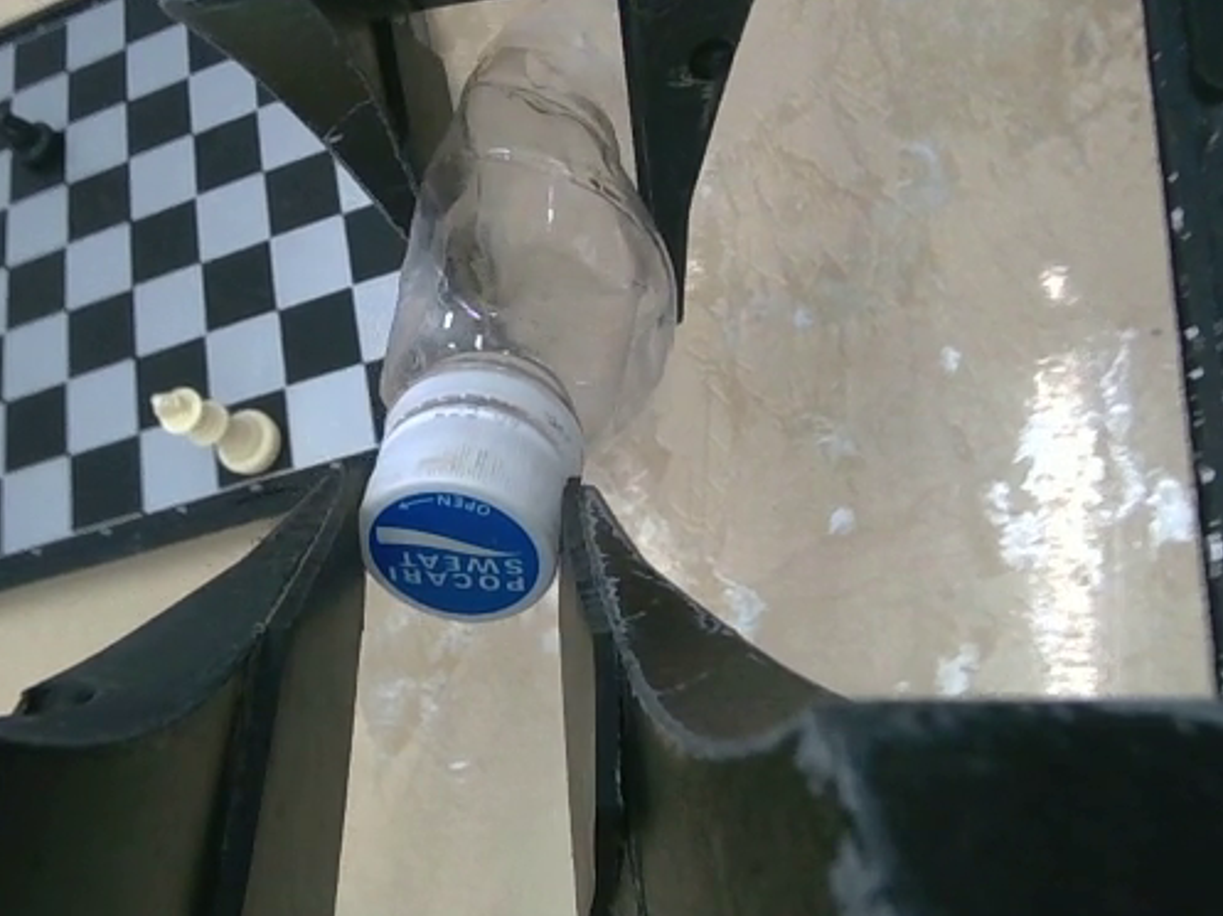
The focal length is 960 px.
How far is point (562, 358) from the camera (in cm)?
16.0
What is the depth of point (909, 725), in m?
0.033
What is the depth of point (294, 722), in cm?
9.4
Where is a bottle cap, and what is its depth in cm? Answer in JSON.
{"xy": [483, 446], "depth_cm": 13.7}
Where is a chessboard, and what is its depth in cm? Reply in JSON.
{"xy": [193, 245], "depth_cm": 43.4}
